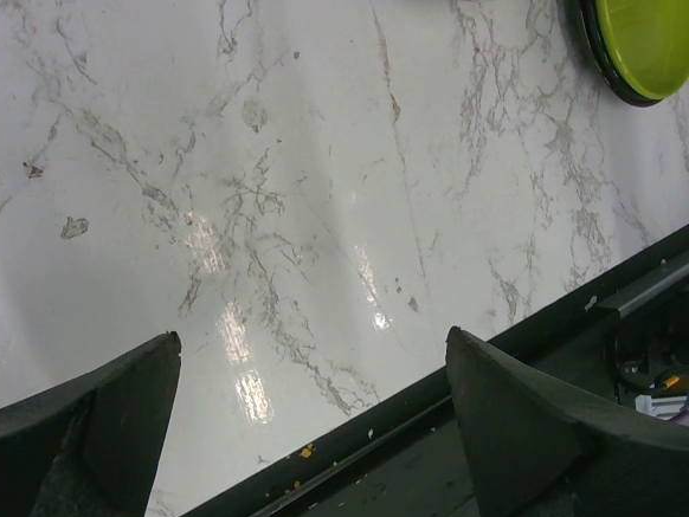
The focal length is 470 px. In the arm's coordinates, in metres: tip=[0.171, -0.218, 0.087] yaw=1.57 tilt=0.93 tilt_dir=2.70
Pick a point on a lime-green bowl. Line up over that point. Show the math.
Lime-green bowl: pixel (645, 32)
Going straight down, the gripper lands at: (228, 316)
Offset right in the picture ≈ 0.321 m
Offset up in the picture ≈ 0.193 m
Picture right, in the arm's axes = (cos(yaw), sin(yaw)) = (cos(1.57), sin(1.57)) = (0.001, 1.000)
Picture up, in the arm's axes = (-sin(yaw), cos(yaw)) = (-1.000, 0.001)
Move = offset right * picture right + offset up * picture up = 0.321 * (0.001, 1.000) + 0.193 * (-1.000, 0.001) = (-0.193, 0.321) m
Target = tip + move = (0.171, -0.218) + (-0.193, 0.321) = (-0.022, 0.103) m
Distance to move = sqrt((-0.193)^2 + 0.321^2) = 0.375 m
Lined up before the move (within 0.02 m)? 0.375 >= 0.02, so no
